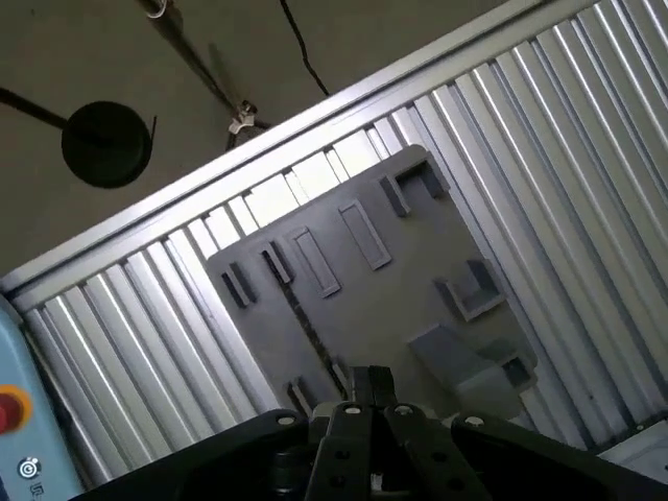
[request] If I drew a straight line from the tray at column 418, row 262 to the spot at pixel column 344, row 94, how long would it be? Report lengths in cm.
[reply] Straight line: 15.4 centimeters.
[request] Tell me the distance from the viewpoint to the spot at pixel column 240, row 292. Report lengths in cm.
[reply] Close to 32.4 centimeters.
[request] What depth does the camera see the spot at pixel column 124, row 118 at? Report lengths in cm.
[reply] Roughly 110.1 centimeters.
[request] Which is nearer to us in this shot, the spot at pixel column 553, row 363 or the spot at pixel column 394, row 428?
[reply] Looks like the spot at pixel column 394, row 428.
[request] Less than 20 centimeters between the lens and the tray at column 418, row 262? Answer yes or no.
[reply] No
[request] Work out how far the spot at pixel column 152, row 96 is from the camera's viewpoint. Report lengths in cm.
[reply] The spot at pixel column 152, row 96 sits about 110.9 centimeters away.
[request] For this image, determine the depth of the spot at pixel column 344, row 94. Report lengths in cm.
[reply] Maybe 34.8 centimeters.
